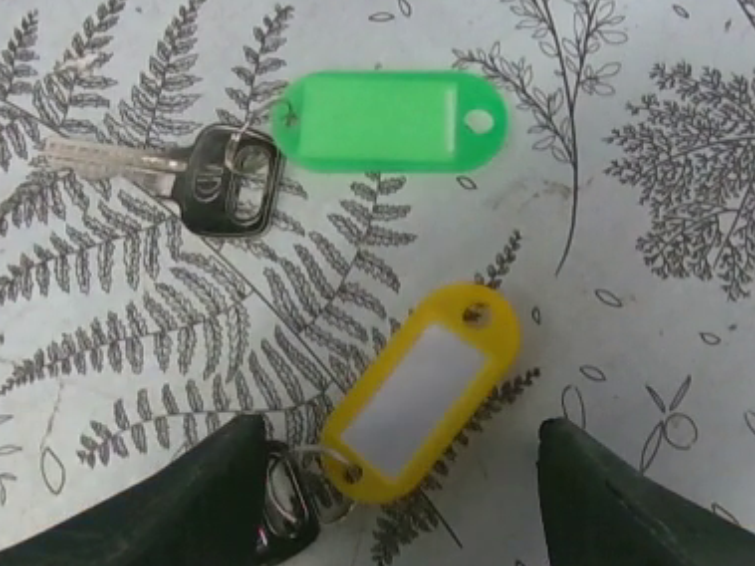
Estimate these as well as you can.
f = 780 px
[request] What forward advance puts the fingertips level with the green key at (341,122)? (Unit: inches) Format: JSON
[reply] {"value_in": 2.2}
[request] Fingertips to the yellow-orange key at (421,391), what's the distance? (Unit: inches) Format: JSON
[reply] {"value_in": 0.4}
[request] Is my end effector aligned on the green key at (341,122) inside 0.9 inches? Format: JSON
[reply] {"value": false}
